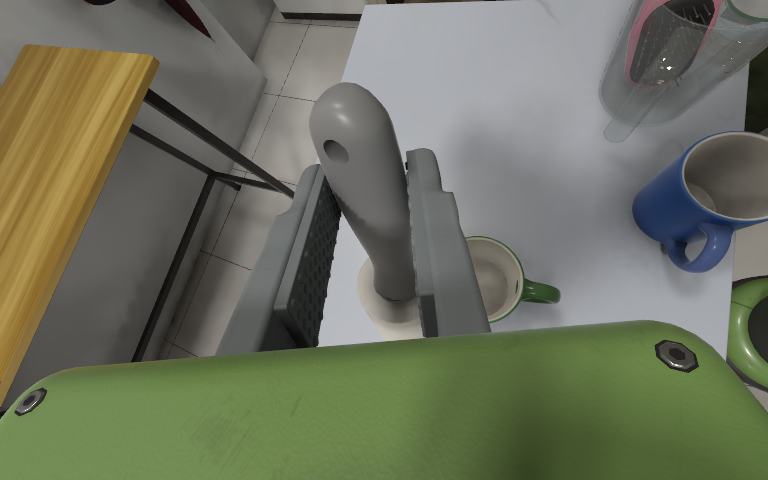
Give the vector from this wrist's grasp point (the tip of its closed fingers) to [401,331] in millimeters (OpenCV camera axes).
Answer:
(15, 86, 45)

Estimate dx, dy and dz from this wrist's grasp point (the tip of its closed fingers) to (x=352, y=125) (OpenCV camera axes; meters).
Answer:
(-0.004, 0.001, -0.053)

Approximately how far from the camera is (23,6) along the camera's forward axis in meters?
0.793

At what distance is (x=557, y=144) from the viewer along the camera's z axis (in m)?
0.397

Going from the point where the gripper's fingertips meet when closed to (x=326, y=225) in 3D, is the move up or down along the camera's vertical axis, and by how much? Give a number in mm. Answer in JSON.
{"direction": "down", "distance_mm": 28}

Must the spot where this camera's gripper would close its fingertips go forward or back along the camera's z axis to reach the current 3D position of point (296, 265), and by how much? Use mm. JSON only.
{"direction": "back", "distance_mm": 58}

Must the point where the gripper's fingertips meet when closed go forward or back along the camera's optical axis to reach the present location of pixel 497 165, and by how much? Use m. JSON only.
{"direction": "forward", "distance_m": 0.268}

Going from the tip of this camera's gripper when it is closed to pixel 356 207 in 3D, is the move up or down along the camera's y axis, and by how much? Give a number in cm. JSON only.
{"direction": "down", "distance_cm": 2.1}

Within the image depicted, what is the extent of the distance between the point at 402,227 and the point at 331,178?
0.114ft

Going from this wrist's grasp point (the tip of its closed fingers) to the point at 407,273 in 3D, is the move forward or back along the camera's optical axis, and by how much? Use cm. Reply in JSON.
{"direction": "forward", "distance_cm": 2.3}

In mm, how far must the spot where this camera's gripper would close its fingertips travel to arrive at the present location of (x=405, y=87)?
383

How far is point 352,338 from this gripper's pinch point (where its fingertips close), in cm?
31.0

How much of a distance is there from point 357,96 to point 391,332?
0.140 metres

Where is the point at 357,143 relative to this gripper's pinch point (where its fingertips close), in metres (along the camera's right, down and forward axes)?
(-0.003, 0.005, -0.050)

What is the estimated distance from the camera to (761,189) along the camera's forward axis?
0.281m

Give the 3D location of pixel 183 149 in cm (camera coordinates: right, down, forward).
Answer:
(-78.1, -35.2, 126.1)

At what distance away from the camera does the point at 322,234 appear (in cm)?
10.8

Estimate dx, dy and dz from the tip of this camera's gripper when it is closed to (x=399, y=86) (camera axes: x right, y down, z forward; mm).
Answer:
(28, -193, 334)

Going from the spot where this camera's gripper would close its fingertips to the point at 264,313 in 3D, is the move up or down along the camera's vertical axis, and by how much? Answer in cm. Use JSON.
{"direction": "down", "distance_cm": 5.0}

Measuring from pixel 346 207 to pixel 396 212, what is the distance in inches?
0.75
